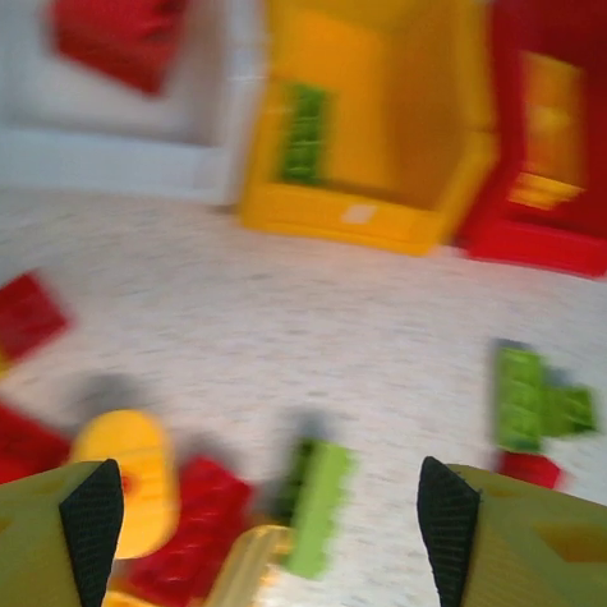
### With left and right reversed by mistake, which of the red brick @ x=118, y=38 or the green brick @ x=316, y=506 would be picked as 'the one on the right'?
the red brick

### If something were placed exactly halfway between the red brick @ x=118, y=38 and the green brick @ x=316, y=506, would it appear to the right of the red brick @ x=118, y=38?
yes

